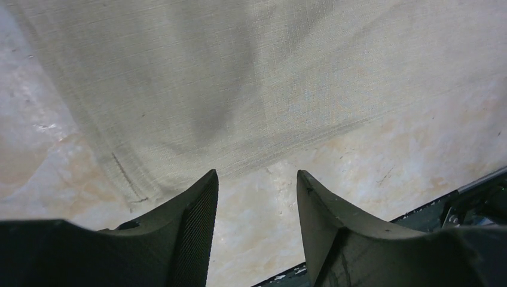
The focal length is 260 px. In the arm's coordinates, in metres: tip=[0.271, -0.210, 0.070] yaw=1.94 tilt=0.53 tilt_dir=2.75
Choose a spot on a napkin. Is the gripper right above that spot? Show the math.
Napkin: pixel (197, 78)
Where the gripper would land: (230, 137)
Offset right in the image ≈ -0.021 m
Offset up in the image ≈ 0.047 m
Image right, in the arm's axes = (cos(yaw), sin(yaw)) = (cos(1.94), sin(1.94)) = (-0.361, 0.933)
Image up, in the arm's axes = (-sin(yaw), cos(yaw)) = (-0.933, -0.361)
Move = offset right * image right + offset up * image up = -0.021 * (-0.361, 0.933) + 0.047 * (-0.933, -0.361) = (-0.036, -0.037) m
Target = tip + move = (0.271, -0.210) + (-0.036, -0.037) = (0.235, -0.247) m
Length of the move = sqrt((-0.036)^2 + (-0.037)^2) = 0.052 m
Lined up (within 0.02 m)? 0.052 >= 0.02, so no
